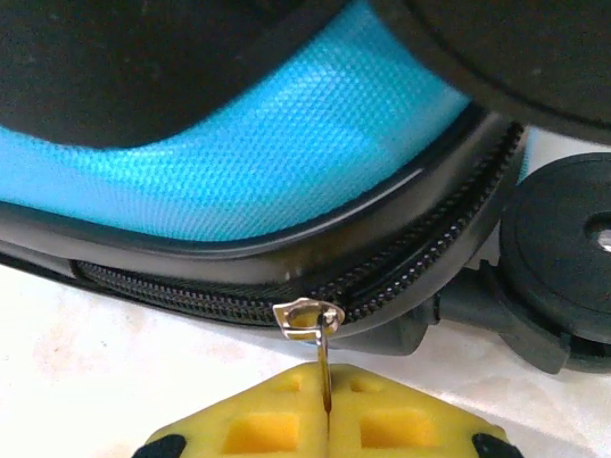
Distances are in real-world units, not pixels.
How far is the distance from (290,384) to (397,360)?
0.333 ft

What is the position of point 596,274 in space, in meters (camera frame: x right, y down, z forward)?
(0.077, 0.012, 0.114)

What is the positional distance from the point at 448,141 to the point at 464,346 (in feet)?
0.392

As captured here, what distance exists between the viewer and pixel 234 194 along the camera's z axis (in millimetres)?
67

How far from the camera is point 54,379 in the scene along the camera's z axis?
0.796 ft

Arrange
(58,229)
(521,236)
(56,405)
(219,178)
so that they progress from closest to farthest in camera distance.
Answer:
(219,178), (58,229), (521,236), (56,405)

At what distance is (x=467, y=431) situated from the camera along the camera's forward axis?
64 millimetres

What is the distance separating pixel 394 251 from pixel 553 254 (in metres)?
0.066

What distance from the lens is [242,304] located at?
0.089 metres

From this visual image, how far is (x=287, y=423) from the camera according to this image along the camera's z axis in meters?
0.071

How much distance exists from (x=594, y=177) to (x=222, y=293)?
0.357ft

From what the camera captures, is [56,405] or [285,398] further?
[56,405]

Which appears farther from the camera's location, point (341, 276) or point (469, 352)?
point (469, 352)

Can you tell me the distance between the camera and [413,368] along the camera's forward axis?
170mm

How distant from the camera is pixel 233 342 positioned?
0.207 m

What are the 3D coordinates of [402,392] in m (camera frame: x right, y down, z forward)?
(0.017, 0.028, 0.076)

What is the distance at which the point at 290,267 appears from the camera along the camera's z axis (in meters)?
0.079

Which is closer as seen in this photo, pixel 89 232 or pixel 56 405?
pixel 89 232

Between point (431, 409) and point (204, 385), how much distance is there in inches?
6.07

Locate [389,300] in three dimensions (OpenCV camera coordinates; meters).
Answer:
(0.016, 0.013, 0.083)

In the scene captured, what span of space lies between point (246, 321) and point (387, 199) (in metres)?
0.042

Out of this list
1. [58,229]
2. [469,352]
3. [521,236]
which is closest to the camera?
[58,229]

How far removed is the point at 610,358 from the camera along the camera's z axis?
0.127 meters
